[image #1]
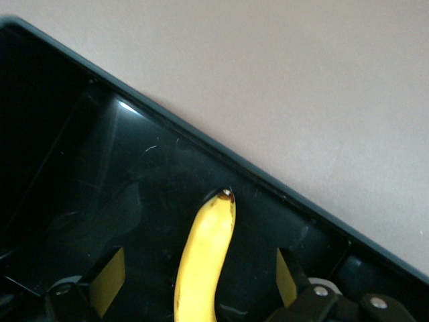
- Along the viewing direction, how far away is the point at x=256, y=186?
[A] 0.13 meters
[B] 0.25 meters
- B
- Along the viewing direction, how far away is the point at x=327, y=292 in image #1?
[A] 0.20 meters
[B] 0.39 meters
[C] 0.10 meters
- C
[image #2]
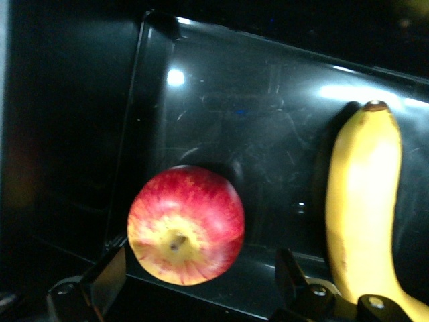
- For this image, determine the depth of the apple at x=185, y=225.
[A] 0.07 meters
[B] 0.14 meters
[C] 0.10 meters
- B
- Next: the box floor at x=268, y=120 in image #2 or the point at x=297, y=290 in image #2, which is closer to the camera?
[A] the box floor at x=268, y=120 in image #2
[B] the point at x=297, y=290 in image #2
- B
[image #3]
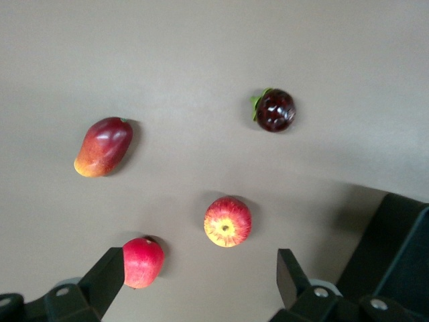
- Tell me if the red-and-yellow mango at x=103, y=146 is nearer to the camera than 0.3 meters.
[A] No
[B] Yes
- A
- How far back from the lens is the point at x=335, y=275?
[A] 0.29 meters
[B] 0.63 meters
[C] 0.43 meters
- C
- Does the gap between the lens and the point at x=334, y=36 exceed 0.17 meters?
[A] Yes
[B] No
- A
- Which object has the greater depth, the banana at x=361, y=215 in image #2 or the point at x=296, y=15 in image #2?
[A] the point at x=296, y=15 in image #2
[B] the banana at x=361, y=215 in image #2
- B
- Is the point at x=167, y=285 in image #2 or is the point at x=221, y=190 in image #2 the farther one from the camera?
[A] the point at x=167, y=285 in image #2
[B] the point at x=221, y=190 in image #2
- A
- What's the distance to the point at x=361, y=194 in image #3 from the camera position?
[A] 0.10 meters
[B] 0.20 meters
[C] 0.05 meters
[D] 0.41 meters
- D
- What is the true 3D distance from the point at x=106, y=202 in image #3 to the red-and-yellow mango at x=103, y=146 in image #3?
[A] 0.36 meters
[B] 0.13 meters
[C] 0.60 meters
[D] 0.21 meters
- B
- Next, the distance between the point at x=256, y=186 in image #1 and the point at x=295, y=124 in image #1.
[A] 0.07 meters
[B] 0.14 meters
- A
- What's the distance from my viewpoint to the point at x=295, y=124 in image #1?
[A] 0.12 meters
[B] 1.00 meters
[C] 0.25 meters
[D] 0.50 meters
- C
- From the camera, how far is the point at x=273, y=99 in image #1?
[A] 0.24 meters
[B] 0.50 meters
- A
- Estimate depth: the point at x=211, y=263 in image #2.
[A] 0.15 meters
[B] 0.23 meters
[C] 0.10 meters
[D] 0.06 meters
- A
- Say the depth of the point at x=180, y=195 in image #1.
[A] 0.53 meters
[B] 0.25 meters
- B
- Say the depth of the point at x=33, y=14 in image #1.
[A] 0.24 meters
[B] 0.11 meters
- A
